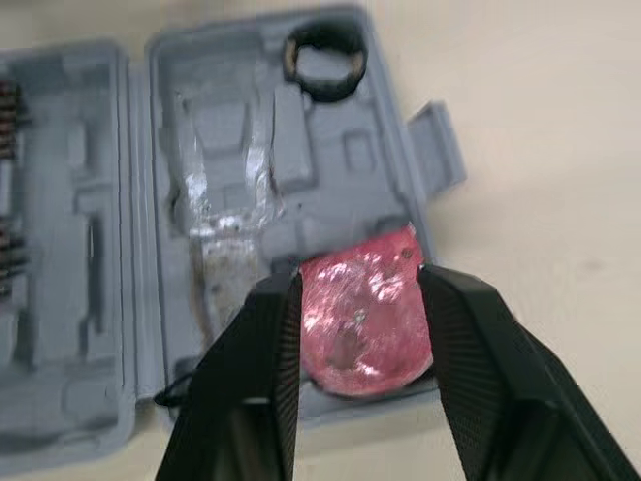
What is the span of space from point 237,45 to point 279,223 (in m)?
0.107

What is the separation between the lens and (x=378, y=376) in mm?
158

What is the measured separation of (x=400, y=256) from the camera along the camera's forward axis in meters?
0.172

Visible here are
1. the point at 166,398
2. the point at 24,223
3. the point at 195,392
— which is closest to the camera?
the point at 195,392

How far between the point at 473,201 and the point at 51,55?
23.4 centimetres

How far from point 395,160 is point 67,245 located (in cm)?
15.5

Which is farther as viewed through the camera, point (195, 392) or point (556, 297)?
point (556, 297)

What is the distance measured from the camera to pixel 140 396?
6.07 inches

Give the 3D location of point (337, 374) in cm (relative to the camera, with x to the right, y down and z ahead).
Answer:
(0.6, 5.3, 15.9)

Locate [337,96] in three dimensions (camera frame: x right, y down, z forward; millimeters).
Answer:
(8, -75, 205)

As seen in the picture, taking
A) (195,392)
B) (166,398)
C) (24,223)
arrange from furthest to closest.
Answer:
(24,223) > (166,398) > (195,392)

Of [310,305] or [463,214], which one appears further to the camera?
[463,214]

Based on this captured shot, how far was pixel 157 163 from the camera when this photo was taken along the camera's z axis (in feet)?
0.610

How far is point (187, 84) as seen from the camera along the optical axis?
20.8cm

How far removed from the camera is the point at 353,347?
162mm

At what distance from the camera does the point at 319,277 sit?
16.9 centimetres

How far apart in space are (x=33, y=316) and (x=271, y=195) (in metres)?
0.116

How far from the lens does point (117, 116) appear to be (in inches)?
7.70

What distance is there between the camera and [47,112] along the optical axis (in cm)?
20.3

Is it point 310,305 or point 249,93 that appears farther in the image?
point 249,93

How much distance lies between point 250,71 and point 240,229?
89 millimetres

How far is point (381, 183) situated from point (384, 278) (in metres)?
0.048

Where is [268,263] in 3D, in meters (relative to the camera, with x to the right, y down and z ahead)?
(-0.024, 0.009, 0.180)
